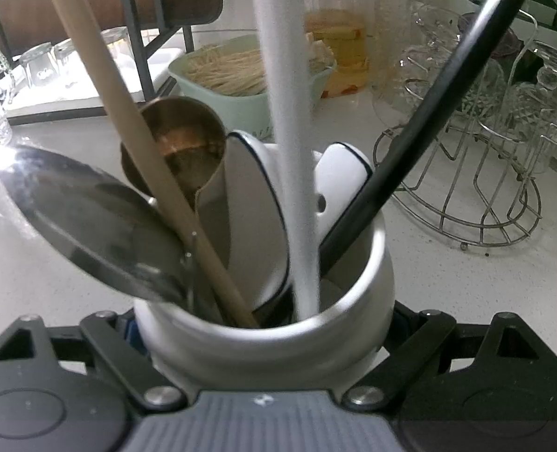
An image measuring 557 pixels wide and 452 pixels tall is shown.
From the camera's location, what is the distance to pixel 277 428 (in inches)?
1.89

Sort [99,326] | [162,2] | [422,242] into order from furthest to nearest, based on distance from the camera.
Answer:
[162,2] > [422,242] > [99,326]

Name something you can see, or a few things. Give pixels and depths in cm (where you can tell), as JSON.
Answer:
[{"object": "white crock", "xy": [358, 293]}, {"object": "white handle", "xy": [283, 112]}, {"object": "black handle", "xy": [437, 98], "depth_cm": 6.3}, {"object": "tan wooden stick", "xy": [111, 79], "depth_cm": 5.4}, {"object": "coppery ladle", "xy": [181, 144]}, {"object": "utensil crock", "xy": [265, 326]}]

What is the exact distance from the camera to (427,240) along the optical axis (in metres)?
0.240

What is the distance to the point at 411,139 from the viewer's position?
0.070 metres

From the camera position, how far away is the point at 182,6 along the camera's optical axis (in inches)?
13.08

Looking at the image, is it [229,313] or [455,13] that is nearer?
[229,313]

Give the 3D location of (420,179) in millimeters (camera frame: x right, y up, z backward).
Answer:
(122, 39, -278)

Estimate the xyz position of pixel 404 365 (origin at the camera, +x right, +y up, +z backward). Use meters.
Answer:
(0.027, -0.030, -0.065)

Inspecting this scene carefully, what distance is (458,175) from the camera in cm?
28.0

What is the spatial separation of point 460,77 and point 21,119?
0.515 m

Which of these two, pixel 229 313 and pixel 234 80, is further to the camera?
pixel 234 80

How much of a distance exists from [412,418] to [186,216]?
2.35 inches

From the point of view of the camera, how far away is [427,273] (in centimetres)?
22.2

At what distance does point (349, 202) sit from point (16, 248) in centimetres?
28.8

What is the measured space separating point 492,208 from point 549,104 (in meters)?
0.109

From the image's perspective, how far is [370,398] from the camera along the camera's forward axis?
0.055 m

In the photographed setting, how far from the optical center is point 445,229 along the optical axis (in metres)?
0.245
